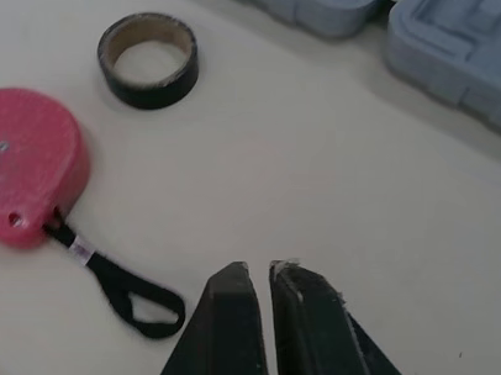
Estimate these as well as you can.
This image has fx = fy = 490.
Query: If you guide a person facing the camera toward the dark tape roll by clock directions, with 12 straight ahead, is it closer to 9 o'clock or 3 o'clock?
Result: 3 o'clock
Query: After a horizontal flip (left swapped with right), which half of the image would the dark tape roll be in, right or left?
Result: right
